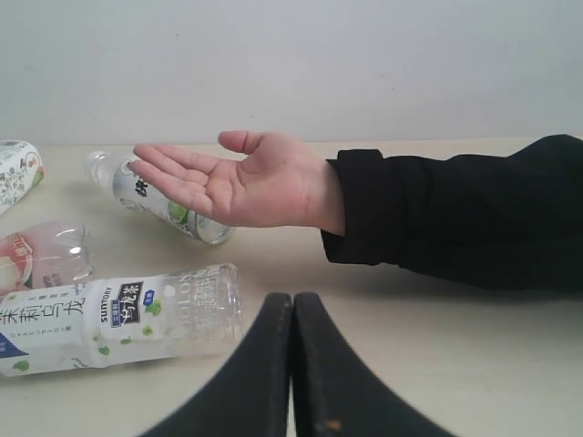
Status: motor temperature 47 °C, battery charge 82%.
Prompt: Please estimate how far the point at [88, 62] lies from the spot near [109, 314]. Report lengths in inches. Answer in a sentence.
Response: The distance from the point at [88, 62] to the spot near [109, 314] is 18.5 in.

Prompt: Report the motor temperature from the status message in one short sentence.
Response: The motor temperature is 47 °C.

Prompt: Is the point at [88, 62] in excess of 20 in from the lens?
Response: Yes.

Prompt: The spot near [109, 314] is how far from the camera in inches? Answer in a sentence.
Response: The spot near [109, 314] has a depth from the camera of 12.4 in.

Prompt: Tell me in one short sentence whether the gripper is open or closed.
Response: The gripper is closed.

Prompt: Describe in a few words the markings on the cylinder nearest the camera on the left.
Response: small dark and green printed marks

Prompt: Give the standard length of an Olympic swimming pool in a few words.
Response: 50 metres

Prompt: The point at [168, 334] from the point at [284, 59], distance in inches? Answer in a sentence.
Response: distance from the point at [168, 334] to the point at [284, 59] is roughly 17.1 in

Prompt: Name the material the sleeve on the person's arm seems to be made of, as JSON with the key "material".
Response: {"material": "fabric"}

